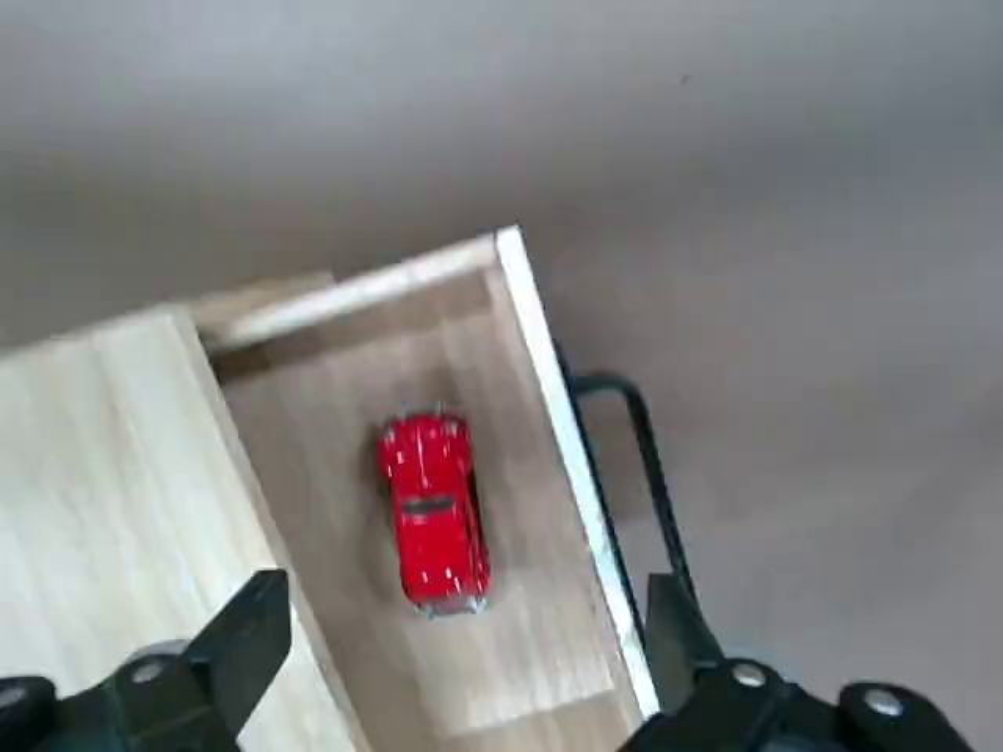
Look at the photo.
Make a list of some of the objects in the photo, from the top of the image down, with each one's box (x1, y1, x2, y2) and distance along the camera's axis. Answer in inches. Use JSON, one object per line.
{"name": "wooden drawer box", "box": [0, 229, 654, 752], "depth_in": 9.2}
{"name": "red toy car", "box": [379, 412, 489, 616], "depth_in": 11.4}

